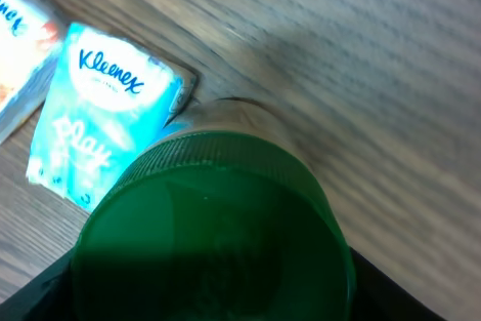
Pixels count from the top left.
How far should the hand move laterally to line up with the teal tissue pack @ (120, 90), in millimeters? A rough figure will do. 42 to the left
What depth would a depth sensor at the camera report for the green-lidded jar @ (213, 249), in millimeters? A rough figure will do. Number only. 68
Move the jaws to point at the green-lidded jar @ (213, 249): how far each way, in millimeters? A rough figure will do. 2 to the left, then 23 up
what depth is the teal tissue pack @ (120, 90) at
I need it in millimeters. A rough figure will do. Number only. 133
